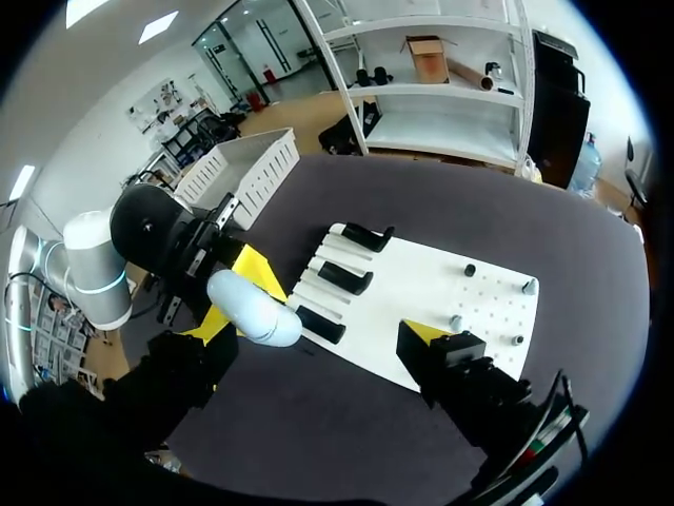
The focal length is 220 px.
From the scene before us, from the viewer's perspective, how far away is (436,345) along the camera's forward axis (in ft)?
0.232

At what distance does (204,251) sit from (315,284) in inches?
5.88

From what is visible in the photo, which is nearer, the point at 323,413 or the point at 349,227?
the point at 323,413

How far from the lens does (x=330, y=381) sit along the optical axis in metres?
0.212

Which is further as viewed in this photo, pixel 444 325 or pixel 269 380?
pixel 269 380

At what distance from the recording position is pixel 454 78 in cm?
85.4

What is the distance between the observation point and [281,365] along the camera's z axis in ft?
0.792

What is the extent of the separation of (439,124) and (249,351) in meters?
1.747

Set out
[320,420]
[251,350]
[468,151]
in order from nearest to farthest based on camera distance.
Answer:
[320,420] < [251,350] < [468,151]

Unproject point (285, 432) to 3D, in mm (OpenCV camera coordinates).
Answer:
(-44, 217, 188)

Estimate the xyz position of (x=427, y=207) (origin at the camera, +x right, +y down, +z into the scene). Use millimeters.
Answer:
(146, -55, 289)

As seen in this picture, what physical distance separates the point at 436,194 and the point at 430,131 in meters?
1.375

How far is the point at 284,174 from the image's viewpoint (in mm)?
455

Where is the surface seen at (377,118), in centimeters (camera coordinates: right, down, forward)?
(44.4, -105.4, 159.5)

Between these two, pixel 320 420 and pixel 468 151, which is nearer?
pixel 320 420

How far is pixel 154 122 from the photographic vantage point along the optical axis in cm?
263.6

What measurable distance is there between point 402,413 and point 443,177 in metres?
0.329

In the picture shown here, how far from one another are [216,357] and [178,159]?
3.973 metres

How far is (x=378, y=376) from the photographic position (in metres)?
0.197

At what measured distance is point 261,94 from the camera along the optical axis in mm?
3437

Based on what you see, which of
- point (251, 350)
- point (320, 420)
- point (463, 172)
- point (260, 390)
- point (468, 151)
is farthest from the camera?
point (468, 151)

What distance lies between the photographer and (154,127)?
8.767 ft

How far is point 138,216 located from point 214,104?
469.5 cm
